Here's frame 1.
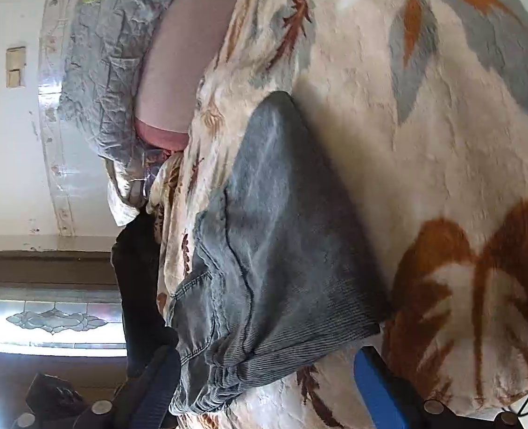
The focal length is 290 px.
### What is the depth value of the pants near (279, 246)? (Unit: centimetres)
17.1 cm.

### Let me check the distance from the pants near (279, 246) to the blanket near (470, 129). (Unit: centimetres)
12.3 cm.

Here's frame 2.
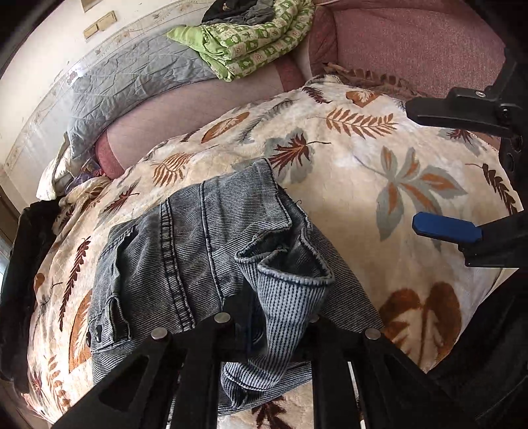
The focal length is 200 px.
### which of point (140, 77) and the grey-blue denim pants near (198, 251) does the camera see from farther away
Point (140, 77).

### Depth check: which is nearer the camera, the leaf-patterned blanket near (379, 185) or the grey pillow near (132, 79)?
The leaf-patterned blanket.

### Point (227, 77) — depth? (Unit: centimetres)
47.3 cm.

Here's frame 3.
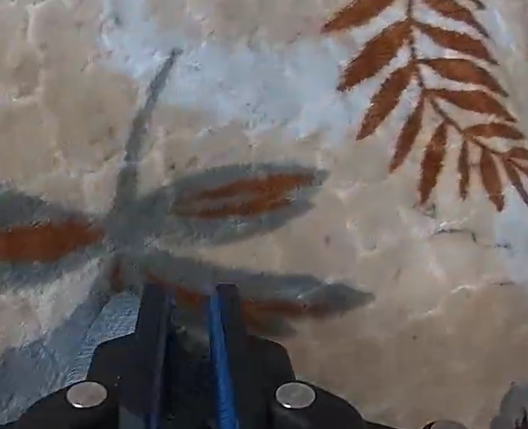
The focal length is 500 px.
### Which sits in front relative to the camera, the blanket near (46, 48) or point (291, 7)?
The blanket near (46, 48).

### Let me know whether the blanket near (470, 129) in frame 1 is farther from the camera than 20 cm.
No.

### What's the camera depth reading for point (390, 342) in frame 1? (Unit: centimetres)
11.3 cm.

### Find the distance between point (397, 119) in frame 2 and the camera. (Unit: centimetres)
29.1 cm.

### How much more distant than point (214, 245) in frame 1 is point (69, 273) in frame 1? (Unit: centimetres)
100.2 cm.

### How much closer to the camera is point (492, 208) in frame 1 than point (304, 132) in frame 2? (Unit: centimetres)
24.3 cm.

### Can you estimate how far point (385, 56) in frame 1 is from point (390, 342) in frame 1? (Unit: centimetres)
14.4 cm.

